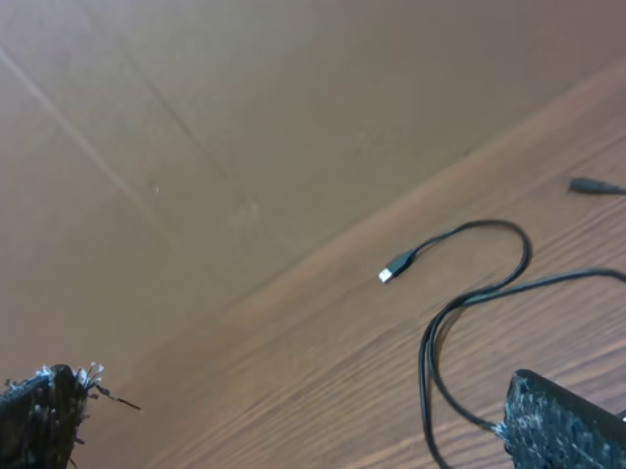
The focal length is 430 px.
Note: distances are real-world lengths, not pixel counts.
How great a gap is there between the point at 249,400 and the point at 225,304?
0.266 m

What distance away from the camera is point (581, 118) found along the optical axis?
479mm

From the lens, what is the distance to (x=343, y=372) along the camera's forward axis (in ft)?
1.332

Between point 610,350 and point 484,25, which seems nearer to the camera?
point 610,350

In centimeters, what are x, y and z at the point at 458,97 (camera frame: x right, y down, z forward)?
(19.1, -18.0, 56.7)

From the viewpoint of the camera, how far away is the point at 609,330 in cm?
27.7

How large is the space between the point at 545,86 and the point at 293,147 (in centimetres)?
33.8

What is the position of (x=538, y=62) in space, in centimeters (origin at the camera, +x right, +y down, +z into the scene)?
(28.6, -21.9, 54.6)

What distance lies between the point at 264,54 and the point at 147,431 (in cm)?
51.8

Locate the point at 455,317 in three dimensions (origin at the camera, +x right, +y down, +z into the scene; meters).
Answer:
(0.122, 0.071, 0.370)

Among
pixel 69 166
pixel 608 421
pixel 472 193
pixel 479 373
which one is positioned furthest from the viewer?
pixel 69 166

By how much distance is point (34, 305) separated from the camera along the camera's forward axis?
0.725 meters

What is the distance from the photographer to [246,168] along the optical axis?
24.16 inches

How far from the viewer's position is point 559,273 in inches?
13.14

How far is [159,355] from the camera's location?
0.740m

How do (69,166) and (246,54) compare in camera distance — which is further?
(69,166)

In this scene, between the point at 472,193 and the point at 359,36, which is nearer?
the point at 472,193

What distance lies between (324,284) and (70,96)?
43.3cm

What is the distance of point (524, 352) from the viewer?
0.993 ft

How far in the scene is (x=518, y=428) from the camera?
92 mm

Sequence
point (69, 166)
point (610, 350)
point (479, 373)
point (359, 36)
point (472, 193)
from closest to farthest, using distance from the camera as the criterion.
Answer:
point (610, 350), point (479, 373), point (472, 193), point (359, 36), point (69, 166)

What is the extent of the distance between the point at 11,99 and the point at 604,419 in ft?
2.378

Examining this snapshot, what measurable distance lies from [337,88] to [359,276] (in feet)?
0.817
